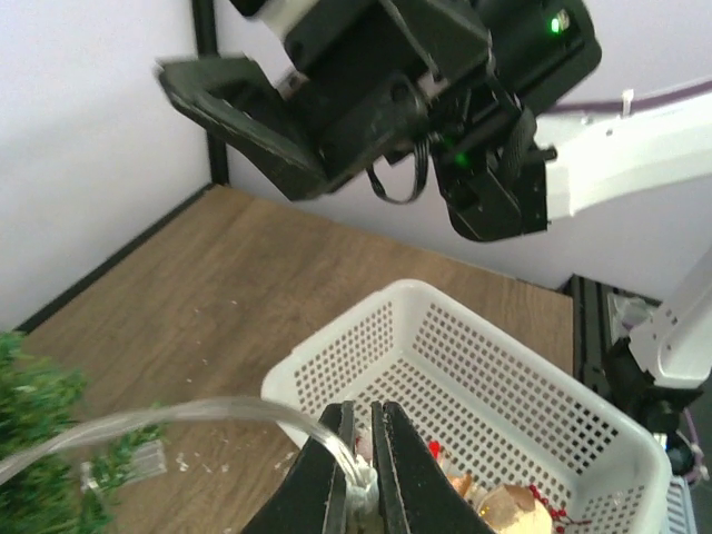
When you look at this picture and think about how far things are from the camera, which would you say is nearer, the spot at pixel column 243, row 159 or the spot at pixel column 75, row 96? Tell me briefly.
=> Looks like the spot at pixel column 75, row 96.
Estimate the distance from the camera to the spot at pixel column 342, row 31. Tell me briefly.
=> 18.5 centimetres from the camera.
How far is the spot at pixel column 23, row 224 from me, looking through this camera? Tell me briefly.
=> About 56.2 centimetres.
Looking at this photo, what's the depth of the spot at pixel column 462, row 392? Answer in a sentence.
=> I'd say 56.4 centimetres.
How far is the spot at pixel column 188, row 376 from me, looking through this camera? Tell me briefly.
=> Maybe 55.1 centimetres.
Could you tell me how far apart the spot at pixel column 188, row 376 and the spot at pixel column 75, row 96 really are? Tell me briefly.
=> Best guess: 40.3 centimetres.
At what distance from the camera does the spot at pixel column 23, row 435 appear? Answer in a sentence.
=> It's 19.7 centimetres away.
